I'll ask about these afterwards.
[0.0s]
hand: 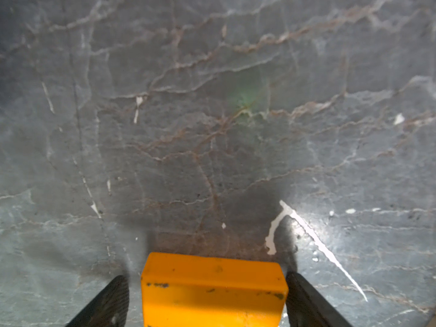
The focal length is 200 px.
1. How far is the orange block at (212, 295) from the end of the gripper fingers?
1.7 centimetres.
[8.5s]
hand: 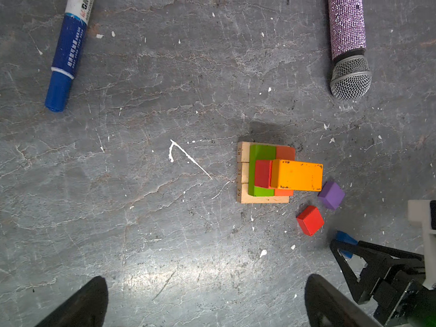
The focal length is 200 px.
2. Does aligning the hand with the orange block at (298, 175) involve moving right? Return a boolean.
True
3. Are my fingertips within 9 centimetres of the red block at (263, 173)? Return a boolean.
False
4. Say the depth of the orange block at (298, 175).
21.7 centimetres.
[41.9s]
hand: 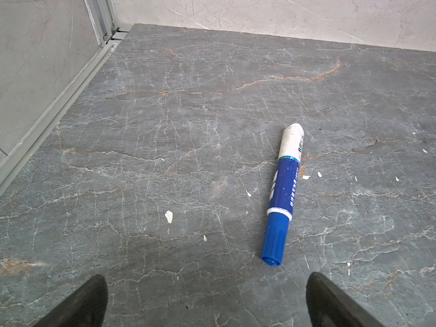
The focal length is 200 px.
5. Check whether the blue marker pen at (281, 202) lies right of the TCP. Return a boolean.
True
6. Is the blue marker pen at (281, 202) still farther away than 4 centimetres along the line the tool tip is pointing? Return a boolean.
True
